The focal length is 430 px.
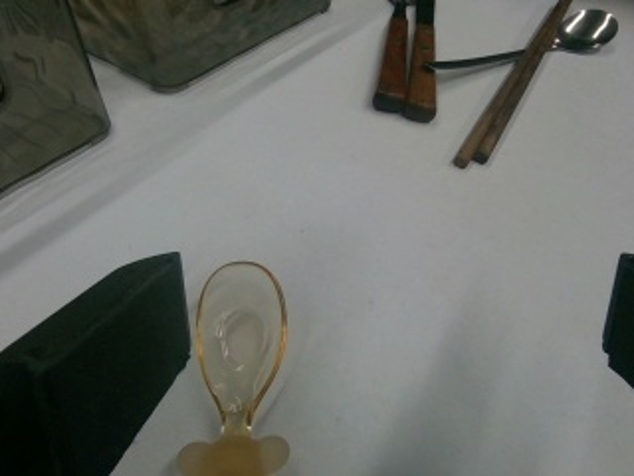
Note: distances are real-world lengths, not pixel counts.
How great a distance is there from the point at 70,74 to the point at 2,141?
34mm

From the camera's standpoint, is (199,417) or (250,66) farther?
(250,66)

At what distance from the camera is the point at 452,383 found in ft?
0.445

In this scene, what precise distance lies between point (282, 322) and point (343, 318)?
24mm

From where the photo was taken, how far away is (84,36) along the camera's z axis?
229mm

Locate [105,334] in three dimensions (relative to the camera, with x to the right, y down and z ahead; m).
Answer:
(-0.030, 0.014, 0.064)

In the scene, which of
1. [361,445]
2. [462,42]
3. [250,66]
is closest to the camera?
[361,445]

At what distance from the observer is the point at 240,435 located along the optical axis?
11.9cm

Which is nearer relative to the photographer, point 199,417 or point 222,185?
point 199,417

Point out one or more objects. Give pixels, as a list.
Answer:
- clear amber spoon (238,344)

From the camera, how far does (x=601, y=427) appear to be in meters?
0.128

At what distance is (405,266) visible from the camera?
0.538 ft

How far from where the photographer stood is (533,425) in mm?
128

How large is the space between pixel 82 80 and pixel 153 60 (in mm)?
41

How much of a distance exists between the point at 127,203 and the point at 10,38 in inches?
2.48

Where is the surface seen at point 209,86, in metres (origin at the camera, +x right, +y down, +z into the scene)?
(-0.055, -0.079, 0.229)

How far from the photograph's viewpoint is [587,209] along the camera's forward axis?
19.1cm

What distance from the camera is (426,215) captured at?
182 millimetres
